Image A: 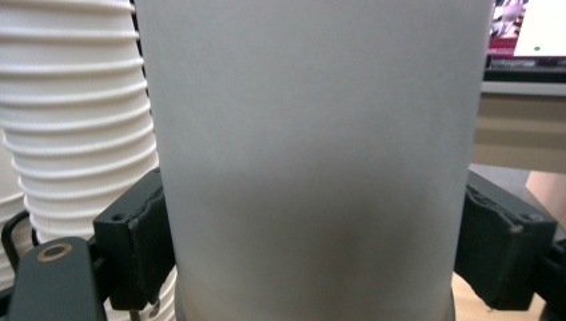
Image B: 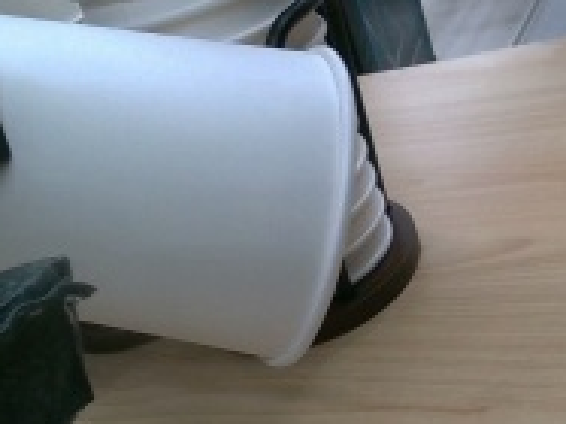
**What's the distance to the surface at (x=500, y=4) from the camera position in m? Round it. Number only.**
2.77

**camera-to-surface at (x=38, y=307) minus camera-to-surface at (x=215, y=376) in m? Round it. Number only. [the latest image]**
-0.20

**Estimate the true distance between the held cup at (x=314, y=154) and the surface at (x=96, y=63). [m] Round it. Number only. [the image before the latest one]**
0.16

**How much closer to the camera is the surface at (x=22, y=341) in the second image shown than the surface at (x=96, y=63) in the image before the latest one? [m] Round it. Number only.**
0.08

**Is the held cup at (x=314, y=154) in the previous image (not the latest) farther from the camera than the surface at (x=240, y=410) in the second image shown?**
no

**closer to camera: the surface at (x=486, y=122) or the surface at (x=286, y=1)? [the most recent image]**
surface at (x=286, y=1)

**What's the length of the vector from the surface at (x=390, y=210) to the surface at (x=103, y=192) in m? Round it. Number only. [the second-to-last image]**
0.18

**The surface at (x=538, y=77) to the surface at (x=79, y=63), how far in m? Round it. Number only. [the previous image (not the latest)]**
1.22

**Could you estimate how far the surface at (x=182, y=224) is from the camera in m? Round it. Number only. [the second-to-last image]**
0.06

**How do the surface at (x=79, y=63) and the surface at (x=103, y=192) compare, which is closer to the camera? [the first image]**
surface at (x=79, y=63)

